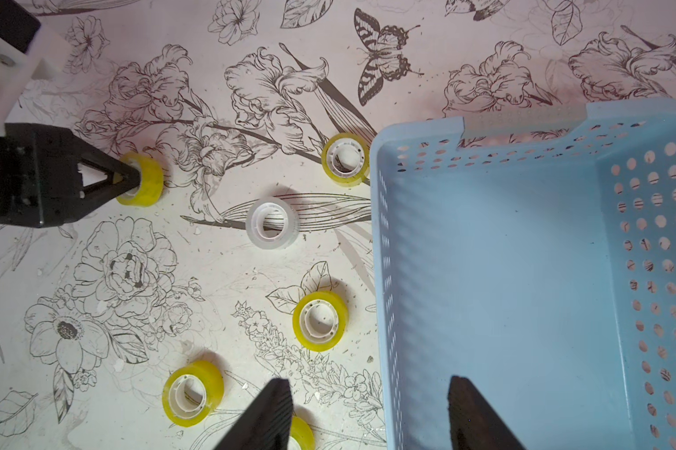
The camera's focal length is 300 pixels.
> Relative to the roll located at (192, 393), tell me if the light blue storage box located at (550, 277) is right or left in the image.
right
> To put the roll located at (192, 393) at the light blue storage box located at (550, 277), which way in the frame must it move? Answer with up or down.
up
